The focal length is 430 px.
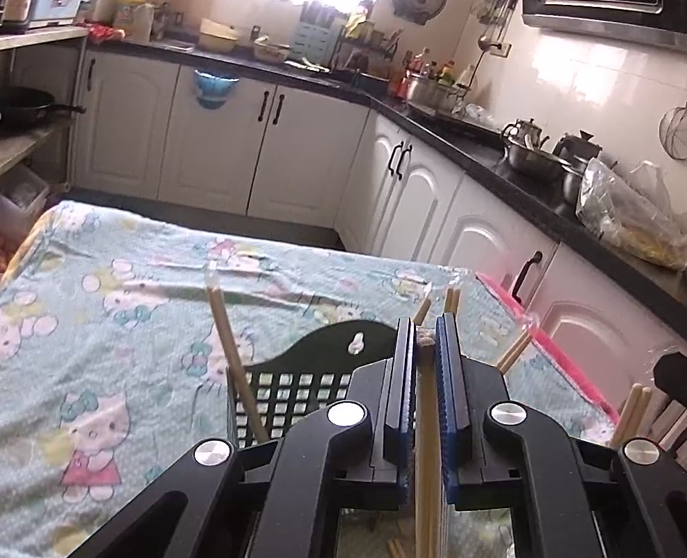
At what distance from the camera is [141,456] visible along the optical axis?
308 mm

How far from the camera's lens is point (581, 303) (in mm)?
668

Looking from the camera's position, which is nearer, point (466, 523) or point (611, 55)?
point (466, 523)

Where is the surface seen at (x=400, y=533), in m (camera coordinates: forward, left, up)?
(0.309, -0.037, -0.213)

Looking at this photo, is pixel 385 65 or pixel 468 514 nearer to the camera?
pixel 468 514

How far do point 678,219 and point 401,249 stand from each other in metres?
0.862

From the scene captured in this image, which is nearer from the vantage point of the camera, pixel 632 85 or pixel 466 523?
pixel 466 523

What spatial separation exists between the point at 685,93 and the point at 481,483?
137.3 centimetres

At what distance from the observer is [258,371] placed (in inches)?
11.10

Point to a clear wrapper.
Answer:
[425,518]

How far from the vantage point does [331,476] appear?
7.0cm

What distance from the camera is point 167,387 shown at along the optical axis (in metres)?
0.382

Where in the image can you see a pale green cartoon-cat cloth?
(108,345)

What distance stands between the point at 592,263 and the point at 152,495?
28.74 inches

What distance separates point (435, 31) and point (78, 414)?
2.384 metres

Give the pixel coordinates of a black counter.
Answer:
(559, 199)

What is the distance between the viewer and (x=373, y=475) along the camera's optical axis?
7.2cm

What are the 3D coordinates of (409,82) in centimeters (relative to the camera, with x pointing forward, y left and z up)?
(165.6, -26.0, 82.9)

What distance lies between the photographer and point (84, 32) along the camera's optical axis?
1.191m

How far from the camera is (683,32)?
774 millimetres

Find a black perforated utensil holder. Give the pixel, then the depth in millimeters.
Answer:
(309, 380), 298 millimeters
